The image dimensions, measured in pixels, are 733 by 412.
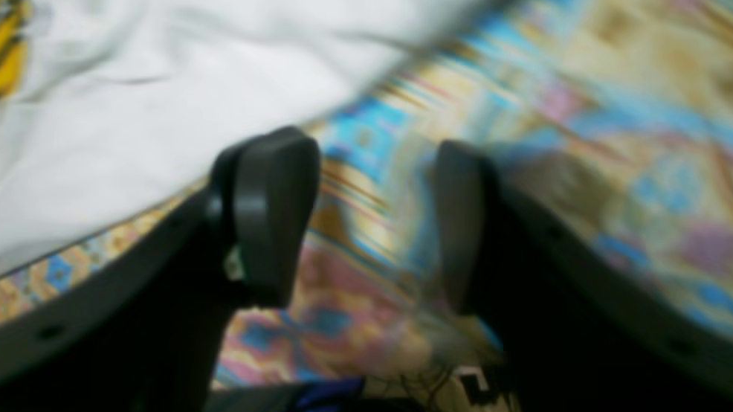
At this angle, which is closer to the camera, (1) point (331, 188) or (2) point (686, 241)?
(2) point (686, 241)

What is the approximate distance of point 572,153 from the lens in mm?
119

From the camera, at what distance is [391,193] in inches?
5.77

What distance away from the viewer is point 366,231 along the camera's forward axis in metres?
0.15

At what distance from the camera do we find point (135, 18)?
0.19 metres

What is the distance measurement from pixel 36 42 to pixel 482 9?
0.26 meters

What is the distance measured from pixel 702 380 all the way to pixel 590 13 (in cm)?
10.0

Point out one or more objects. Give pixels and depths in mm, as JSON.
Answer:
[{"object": "T-shirt", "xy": [145, 72], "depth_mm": 179}]

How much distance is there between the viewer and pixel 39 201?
0.25 meters

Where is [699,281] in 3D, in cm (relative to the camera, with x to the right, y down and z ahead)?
(8.8, 2.0, 10.9)

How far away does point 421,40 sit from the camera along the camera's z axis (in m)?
0.13

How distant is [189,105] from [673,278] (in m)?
0.18

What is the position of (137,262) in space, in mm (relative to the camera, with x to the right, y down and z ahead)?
(-39, 10, 70)

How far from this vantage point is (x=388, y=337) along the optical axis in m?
0.16

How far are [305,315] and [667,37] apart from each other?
0.505ft

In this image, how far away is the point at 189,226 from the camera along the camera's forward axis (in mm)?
78

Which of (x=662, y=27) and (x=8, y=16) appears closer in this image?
(x=662, y=27)

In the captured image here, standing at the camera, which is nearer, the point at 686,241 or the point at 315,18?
the point at 686,241
